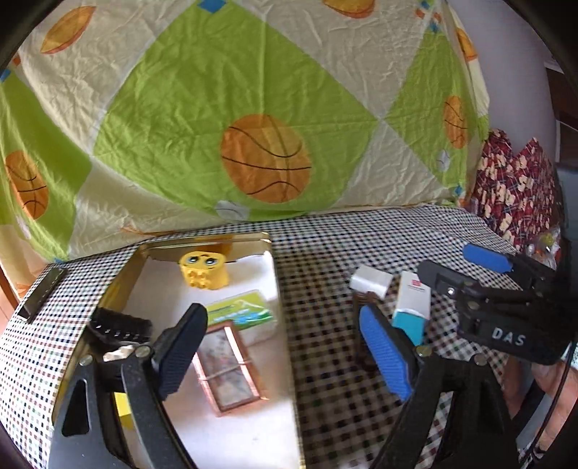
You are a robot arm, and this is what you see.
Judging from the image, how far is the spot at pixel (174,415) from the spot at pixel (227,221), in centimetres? 34.8cm
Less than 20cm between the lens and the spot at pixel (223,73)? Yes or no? No
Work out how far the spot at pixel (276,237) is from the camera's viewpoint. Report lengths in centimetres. 38.3cm
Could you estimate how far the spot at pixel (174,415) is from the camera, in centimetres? 12.3cm
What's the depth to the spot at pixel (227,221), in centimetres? 41.7cm
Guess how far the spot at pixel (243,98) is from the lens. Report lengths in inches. 11.2in
